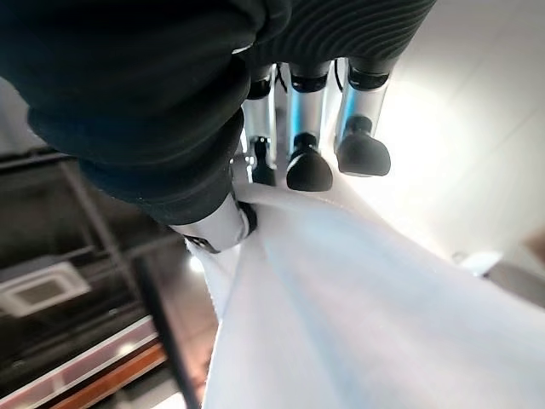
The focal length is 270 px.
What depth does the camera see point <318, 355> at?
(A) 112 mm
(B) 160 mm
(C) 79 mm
(A)

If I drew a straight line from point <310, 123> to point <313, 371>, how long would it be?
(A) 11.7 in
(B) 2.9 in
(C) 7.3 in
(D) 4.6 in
(D)

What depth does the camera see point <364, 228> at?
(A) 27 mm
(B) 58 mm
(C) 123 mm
(C)

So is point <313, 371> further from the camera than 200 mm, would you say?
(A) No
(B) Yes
(A)

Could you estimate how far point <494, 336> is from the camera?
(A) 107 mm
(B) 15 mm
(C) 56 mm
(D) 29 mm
(A)

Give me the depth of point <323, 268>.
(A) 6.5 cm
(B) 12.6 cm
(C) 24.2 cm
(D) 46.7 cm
(B)

